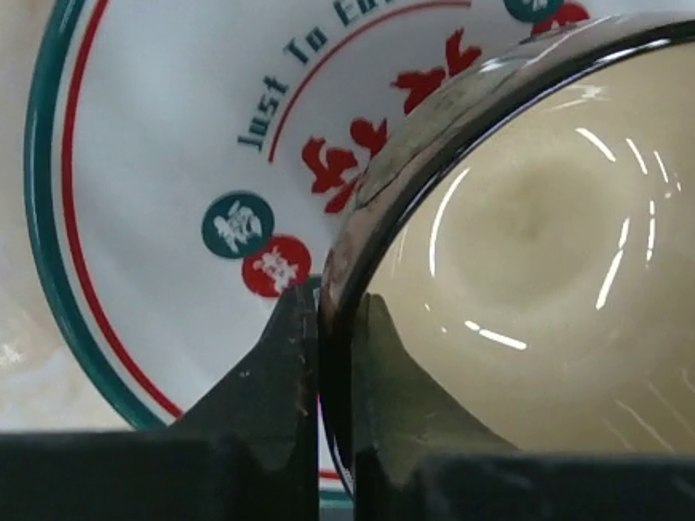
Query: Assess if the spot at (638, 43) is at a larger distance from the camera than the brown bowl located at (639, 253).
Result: no
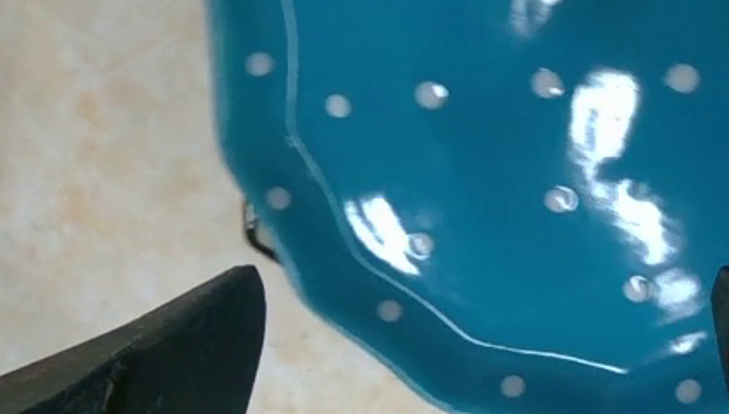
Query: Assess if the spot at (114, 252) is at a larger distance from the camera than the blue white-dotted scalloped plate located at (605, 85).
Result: yes
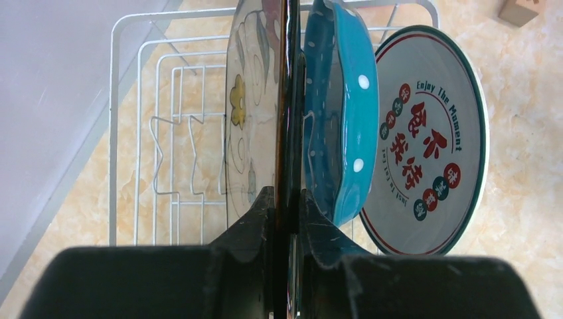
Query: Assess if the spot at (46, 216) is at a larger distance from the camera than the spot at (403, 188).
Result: yes
